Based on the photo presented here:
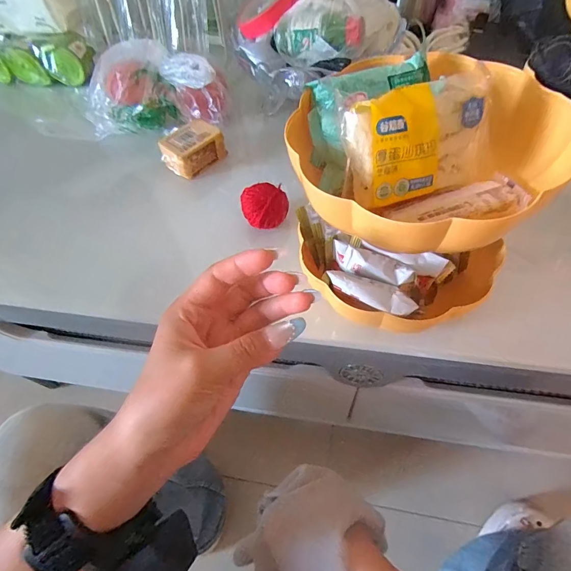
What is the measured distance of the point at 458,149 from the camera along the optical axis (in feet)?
0.801

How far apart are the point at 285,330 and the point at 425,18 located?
680 mm

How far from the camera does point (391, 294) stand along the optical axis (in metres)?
0.298

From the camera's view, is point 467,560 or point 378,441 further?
point 378,441

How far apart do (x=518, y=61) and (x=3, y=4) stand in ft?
2.537

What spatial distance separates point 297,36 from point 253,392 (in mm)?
479

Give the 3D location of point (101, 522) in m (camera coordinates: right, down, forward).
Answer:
(-0.103, 0.133, 0.205)

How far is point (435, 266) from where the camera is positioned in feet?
1.020

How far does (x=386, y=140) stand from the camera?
0.225 meters

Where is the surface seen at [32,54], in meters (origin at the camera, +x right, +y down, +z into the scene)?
(-0.404, -0.370, 0.583)

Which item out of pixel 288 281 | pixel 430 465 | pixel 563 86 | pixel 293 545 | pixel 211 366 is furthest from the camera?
pixel 430 465

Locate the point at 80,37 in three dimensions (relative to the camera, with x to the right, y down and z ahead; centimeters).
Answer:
(-33.4, -40.4, 59.4)

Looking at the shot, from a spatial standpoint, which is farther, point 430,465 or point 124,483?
point 430,465

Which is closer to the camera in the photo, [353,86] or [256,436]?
[353,86]

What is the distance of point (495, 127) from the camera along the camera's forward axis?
0.946ft

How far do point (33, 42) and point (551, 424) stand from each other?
1.076 m

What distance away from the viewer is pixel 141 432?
0.630ft

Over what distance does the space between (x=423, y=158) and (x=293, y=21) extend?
29.8cm

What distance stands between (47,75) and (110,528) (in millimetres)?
713

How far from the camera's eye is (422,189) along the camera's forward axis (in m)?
0.249

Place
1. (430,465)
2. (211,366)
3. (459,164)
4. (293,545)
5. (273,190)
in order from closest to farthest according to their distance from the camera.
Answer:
(211,366)
(459,164)
(293,545)
(273,190)
(430,465)

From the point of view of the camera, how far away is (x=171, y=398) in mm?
189

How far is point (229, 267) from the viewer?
21.3cm
